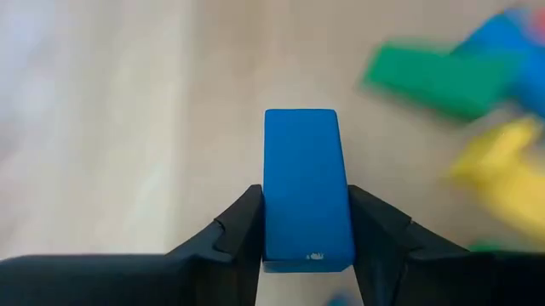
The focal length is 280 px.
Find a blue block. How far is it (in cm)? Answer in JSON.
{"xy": [309, 243], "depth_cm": 8.3}
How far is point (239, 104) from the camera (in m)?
0.162
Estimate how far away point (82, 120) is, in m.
0.170
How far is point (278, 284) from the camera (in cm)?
14.5
